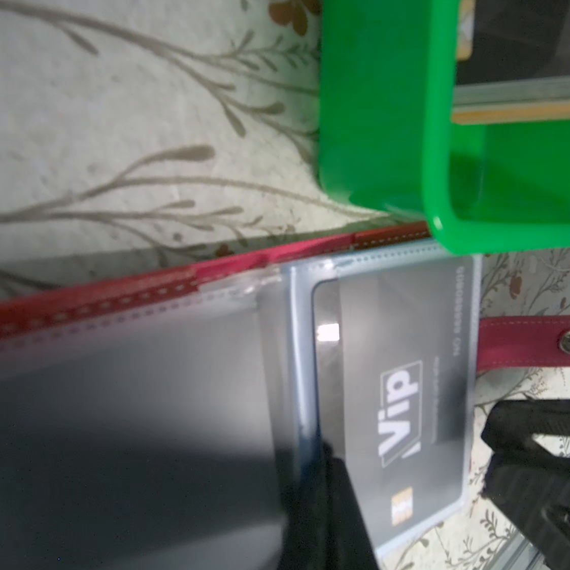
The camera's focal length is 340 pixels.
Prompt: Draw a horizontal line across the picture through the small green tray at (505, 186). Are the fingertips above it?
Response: no

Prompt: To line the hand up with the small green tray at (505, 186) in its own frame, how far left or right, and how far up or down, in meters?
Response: 0.07 m right, 0.06 m up

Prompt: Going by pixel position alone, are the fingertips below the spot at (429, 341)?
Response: yes

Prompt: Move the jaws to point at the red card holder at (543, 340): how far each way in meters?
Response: 0.09 m right, 0.01 m up

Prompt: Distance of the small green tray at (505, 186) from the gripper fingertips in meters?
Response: 0.11 m

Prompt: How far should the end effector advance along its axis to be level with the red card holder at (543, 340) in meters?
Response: 0.05 m

